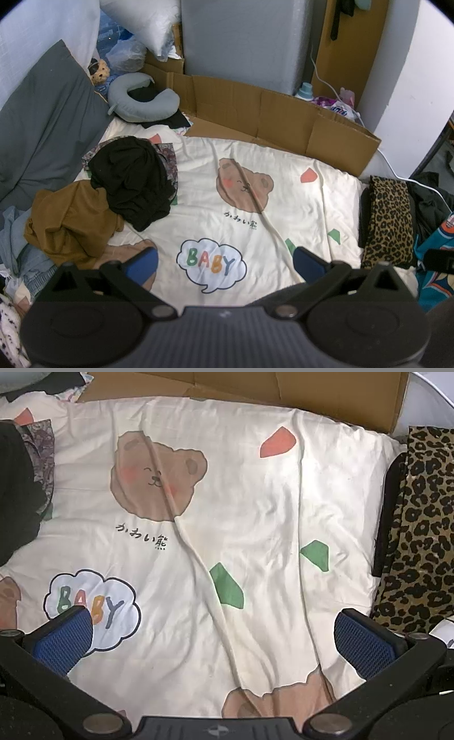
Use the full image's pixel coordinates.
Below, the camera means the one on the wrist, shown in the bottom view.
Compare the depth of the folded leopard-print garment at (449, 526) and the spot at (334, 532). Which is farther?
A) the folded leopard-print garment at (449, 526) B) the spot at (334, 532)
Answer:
B
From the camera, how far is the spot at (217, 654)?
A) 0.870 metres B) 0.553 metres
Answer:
B
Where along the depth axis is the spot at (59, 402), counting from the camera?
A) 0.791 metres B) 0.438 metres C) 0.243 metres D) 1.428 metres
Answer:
A
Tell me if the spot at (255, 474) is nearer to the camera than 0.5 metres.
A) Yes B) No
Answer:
B
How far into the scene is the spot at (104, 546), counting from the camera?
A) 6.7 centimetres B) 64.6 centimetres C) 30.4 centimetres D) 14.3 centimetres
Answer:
B
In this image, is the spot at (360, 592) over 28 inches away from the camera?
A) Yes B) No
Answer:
B
